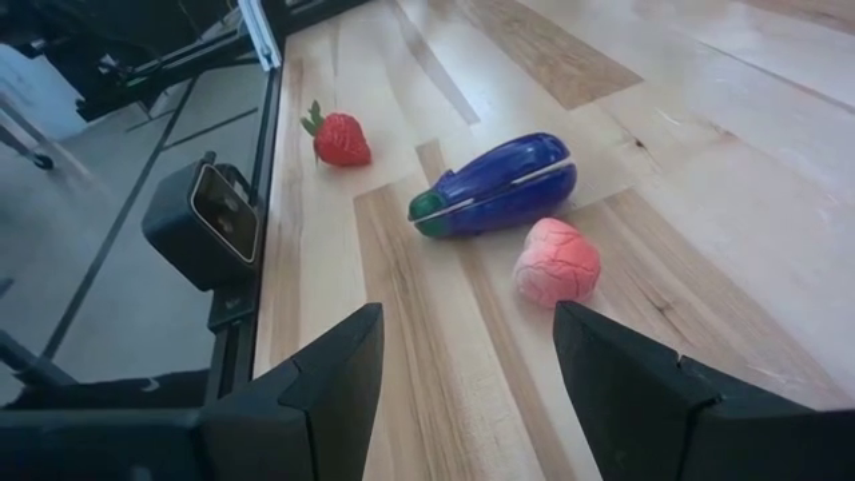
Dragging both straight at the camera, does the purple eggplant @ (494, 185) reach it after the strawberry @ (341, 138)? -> No.
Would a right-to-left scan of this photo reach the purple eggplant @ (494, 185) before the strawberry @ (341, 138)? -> Yes.
